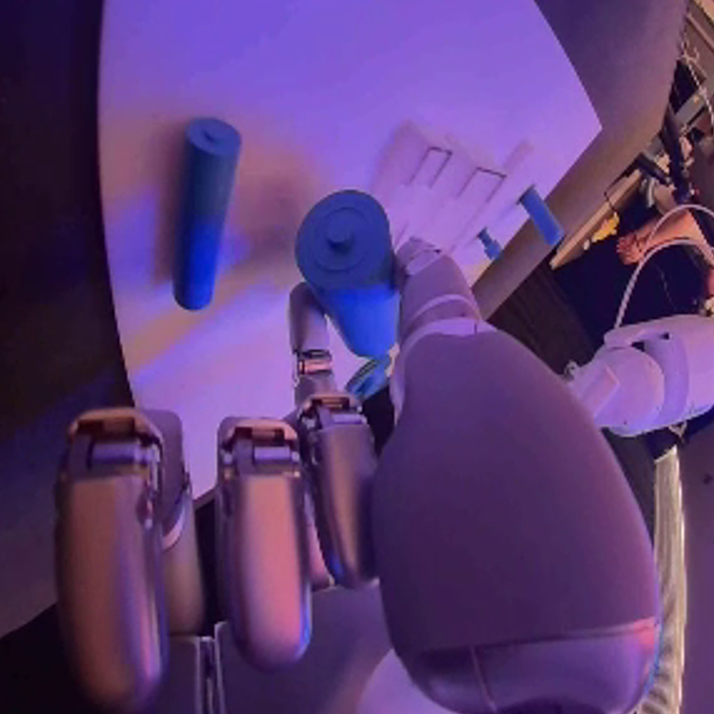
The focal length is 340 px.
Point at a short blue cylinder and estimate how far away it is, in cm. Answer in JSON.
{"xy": [213, 148], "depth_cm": 6.5}
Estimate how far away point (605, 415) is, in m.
0.328
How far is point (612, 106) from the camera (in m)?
0.234
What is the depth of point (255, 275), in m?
0.132
